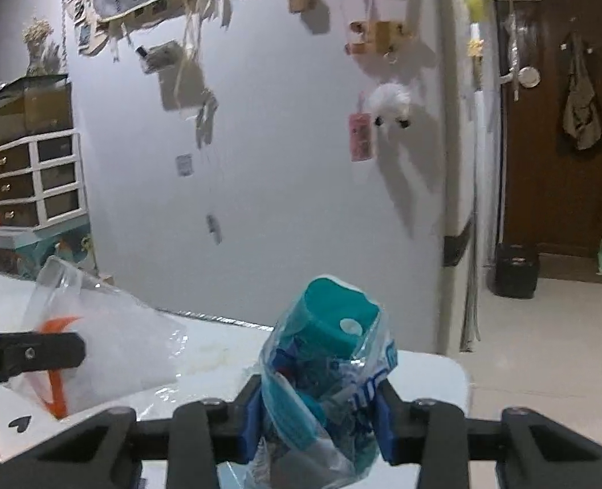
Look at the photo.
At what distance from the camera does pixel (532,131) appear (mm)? 2491 millimeters
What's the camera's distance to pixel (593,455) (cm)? 6.0 centimeters
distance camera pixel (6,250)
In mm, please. 1137 millimeters
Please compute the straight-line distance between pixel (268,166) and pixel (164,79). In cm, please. 40.7 centimeters
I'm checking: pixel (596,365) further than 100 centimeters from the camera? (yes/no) yes
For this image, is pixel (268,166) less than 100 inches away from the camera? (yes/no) yes
